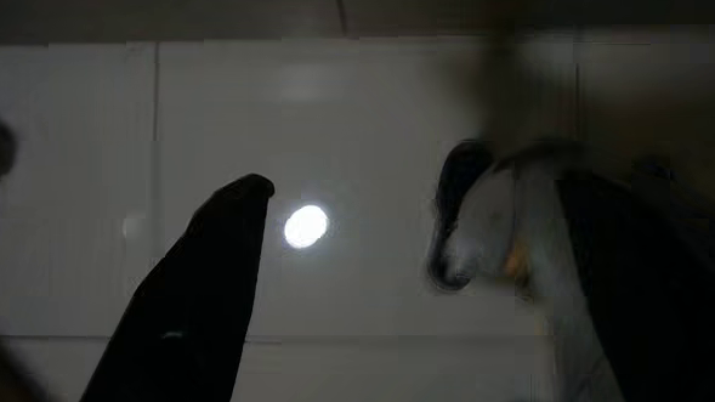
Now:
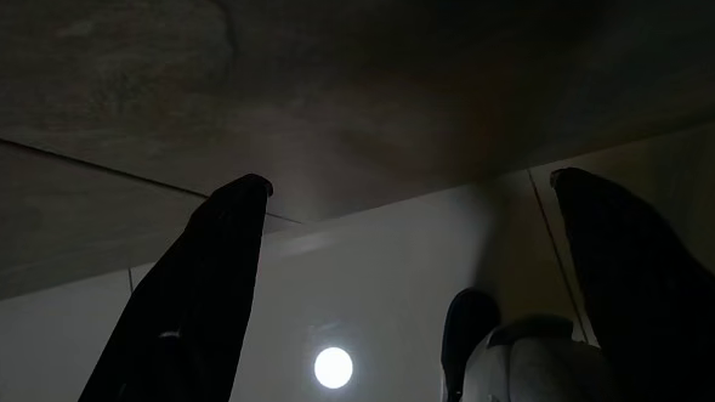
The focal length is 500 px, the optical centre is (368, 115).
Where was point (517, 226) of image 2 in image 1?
[531, 105]
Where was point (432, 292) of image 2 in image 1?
[433, 145]
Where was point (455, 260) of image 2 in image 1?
[463, 122]
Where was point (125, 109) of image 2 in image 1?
out of view
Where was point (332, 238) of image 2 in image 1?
[349, 72]
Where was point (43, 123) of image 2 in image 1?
out of view
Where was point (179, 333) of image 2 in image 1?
on the gripper
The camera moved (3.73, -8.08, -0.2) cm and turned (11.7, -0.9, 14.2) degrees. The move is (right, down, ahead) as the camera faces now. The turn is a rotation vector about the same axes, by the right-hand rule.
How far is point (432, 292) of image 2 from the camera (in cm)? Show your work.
Match in image 1: (433, 145)
Lens distortion: small
With the camera's turn undone = (433, 145) rotated by (-11.7, 0.9, -14.2) degrees = (461, 231)
Shift in y = 231 - 292 = -61 px
Pixels from centre = 231 - 115 = 116 px
Depth = (focal length * move down - pixels from centre * move ahead) / shift = (500 * (-8.08) - 116 * (-0.2)) / (-61) = (-4040 - (-23.2)) / (-61) = -4016.8 / (-61) = 65.8 cm
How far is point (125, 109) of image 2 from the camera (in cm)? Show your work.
Match in image 1: out of view, so can't triangulate
Depth by eye ≈ 12.9 cm
